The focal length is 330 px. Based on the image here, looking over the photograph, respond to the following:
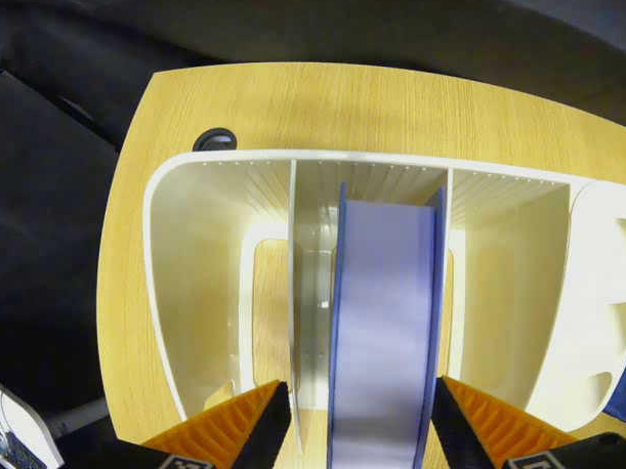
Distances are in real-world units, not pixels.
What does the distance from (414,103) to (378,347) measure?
1.176 ft

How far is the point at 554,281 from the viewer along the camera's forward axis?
162mm

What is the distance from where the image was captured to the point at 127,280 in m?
0.347

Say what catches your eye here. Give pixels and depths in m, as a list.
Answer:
- bookshelf [602, 289]: 0.155 m

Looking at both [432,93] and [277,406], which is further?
[432,93]

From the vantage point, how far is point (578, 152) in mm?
336

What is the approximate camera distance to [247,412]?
0.372ft

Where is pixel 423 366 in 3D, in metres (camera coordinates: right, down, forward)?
(0.034, 0.048, 0.092)

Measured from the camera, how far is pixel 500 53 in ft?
0.956

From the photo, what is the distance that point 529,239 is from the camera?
19.8 centimetres

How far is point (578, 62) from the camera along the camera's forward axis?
0.248m

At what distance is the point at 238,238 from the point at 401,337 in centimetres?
24.8

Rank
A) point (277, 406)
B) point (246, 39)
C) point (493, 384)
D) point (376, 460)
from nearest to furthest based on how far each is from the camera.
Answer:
point (376, 460) → point (277, 406) → point (493, 384) → point (246, 39)

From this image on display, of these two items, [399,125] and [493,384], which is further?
[399,125]

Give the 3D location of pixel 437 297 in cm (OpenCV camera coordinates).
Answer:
(3.9, 2.3, 9.6)

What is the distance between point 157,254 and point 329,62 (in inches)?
14.08

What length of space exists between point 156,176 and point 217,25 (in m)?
0.292

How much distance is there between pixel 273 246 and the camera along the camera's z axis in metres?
0.339
